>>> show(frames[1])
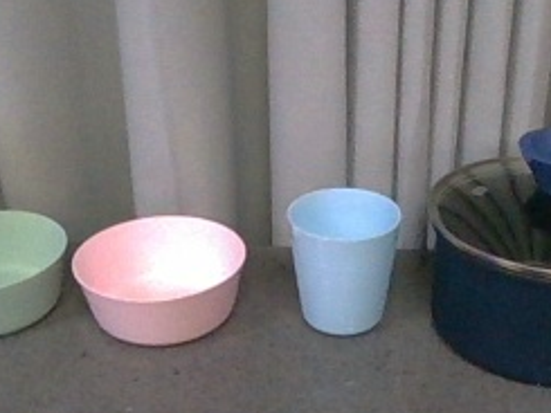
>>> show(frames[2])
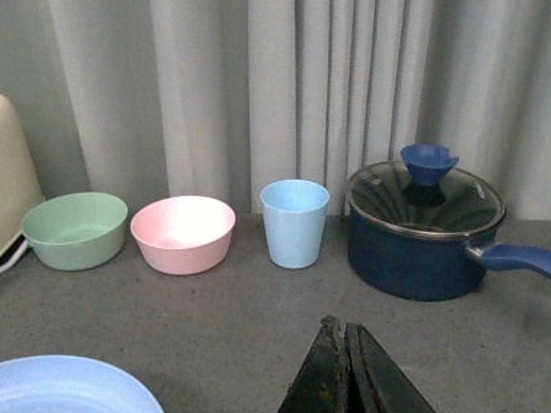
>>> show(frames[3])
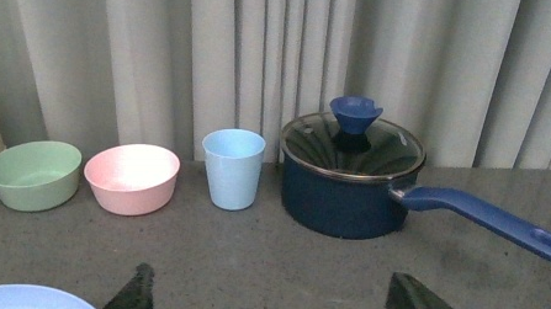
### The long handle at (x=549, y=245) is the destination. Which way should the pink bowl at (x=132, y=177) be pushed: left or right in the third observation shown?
Right.

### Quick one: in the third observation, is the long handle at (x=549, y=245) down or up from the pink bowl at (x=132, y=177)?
Down.

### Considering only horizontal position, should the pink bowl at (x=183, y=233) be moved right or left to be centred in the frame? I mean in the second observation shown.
Right.

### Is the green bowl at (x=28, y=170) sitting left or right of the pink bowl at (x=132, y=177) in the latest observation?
Left.

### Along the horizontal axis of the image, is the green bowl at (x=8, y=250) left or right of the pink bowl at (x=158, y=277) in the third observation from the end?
Left.

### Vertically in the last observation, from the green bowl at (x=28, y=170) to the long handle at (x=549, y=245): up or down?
Down.

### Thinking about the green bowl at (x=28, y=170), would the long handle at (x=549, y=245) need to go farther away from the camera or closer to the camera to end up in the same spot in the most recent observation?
Farther.

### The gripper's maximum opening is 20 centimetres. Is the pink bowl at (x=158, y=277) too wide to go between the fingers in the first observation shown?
No.

